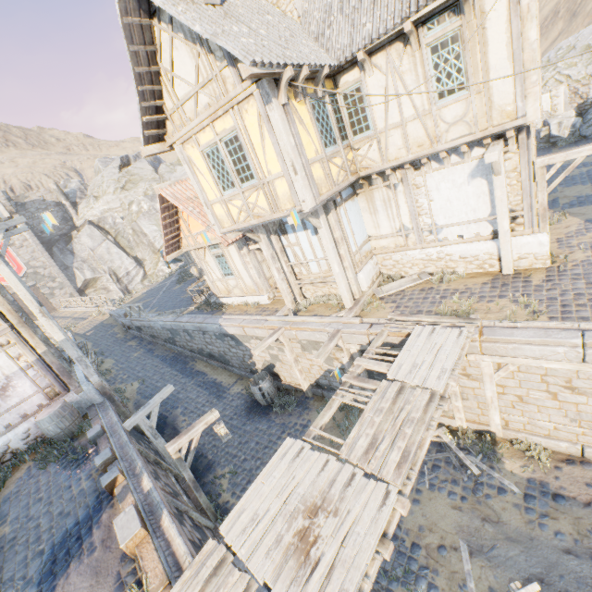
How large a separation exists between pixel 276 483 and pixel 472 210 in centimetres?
901

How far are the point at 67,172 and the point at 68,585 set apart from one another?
85.9 metres

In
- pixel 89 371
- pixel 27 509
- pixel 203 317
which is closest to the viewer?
pixel 27 509

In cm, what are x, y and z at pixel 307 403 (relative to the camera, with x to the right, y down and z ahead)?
(47, 435, 1195)

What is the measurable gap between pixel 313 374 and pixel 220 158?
26.9 ft

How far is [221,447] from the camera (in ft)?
38.1

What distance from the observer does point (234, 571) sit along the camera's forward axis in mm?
4422

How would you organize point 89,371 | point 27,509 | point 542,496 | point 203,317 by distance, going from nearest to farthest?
point 542,496, point 27,509, point 89,371, point 203,317

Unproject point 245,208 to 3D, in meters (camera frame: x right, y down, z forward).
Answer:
(-1.52, -2.64, 8.93)

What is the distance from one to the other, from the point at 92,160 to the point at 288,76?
87.0m

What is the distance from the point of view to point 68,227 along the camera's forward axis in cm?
4162

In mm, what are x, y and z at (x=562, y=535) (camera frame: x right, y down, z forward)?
(5455, 4888, 6051)

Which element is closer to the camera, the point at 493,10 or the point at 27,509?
the point at 493,10

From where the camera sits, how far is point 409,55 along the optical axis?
739 centimetres

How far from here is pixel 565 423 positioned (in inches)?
274

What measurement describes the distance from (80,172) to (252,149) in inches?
3299

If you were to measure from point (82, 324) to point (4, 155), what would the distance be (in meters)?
89.2

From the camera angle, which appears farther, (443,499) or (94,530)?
(443,499)

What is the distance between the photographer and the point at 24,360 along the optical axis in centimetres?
1005

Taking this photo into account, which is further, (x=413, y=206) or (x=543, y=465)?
(x=413, y=206)

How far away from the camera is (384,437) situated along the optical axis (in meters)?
5.48

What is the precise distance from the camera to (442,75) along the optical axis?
7.25 m

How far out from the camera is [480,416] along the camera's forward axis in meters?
8.23
